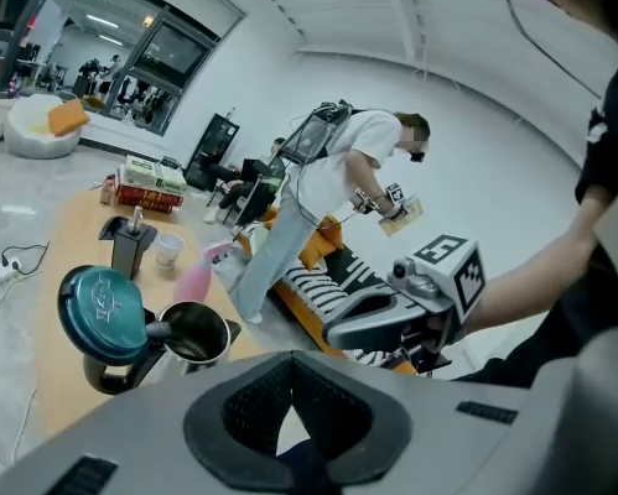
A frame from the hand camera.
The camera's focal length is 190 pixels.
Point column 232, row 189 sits 1.842 m from the camera.
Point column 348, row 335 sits 0.170 m from the camera.
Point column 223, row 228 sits 1.951 m from the camera.
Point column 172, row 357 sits 0.153 m from the camera.
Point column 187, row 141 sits 2.272 m from the camera.
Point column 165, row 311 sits 0.188 m from the camera.
